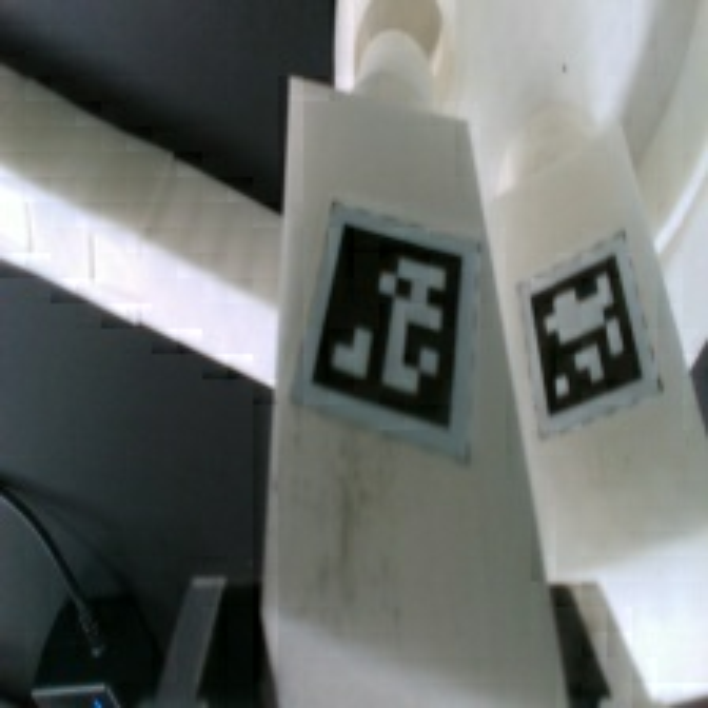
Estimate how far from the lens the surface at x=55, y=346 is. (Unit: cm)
21.7 centimetres

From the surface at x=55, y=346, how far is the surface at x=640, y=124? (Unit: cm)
23.1 centimetres

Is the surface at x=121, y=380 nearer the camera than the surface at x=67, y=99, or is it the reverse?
The surface at x=67, y=99

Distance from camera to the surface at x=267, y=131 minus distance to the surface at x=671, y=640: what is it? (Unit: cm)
6.1 centimetres

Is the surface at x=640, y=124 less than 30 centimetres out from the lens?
Yes

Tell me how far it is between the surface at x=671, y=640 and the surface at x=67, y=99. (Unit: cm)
20.3 centimetres

